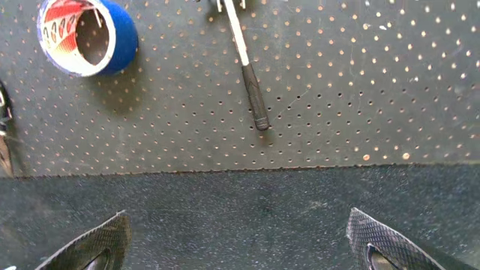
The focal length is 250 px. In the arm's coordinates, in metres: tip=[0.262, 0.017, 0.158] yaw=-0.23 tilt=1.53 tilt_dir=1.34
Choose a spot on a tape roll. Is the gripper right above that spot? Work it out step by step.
Tape roll: pixel (88, 35)
Spot straight below the gripper: below the picture
Offset right in the picture ~ -0.194 m
Offset up in the picture ~ 0.267 m
Picture right, in the arm's axes = (cos(yaw), sin(yaw)) = (cos(-0.23), sin(-0.23)) = (0.974, -0.228)
Picture up, in the arm's axes = (-sin(yaw), cos(yaw)) = (0.228, 0.974)
Move = offset right * picture right + offset up * picture up = -0.194 * (0.974, -0.228) + 0.267 * (0.228, 0.974) = (-0.128, 0.304) m
New position = tip + move = (0.262, 0.017) + (-0.128, 0.304) = (0.134, 0.321) m
Distance to move = sqrt((-0.128)**2 + 0.304**2) = 0.330 m
Lined up (within 0.02 m)? 0.330 >= 0.02, so no
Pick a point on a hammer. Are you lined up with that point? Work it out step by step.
Hammer: pixel (247, 67)
Spot straight below the gripper: below the picture
Offset right in the picture ~ 0.007 m
Offset up in the picture ~ 0.233 m
Picture right, in the arm's axes = (cos(yaw), sin(yaw)) = (cos(-0.23), sin(-0.23)) = (0.974, -0.228)
Picture up, in the arm's axes = (-sin(yaw), cos(yaw)) = (0.228, 0.974)
Move = offset right * picture right + offset up * picture up = 0.007 * (0.974, -0.228) + 0.233 * (0.228, 0.974) = (0.060, 0.225) m
New position = tip + move = (0.262, 0.017) + (0.060, 0.225) = (0.322, 0.242) m
Distance to move = sqrt(0.060**2 + 0.225**2) = 0.233 m
Lined up (within 0.02 m)? 0.233 >= 0.02, so no
